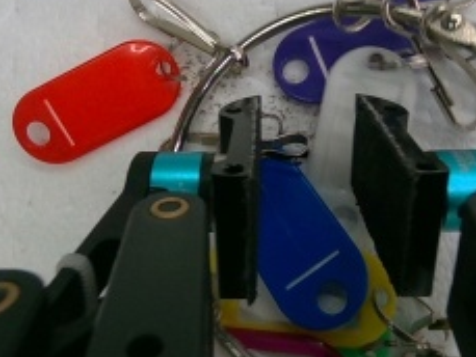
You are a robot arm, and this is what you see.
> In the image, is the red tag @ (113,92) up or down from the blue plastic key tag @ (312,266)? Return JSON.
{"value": "up"}
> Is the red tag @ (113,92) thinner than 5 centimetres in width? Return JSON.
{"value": true}
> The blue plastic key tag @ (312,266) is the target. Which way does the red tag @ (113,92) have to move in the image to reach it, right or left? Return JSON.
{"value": "right"}
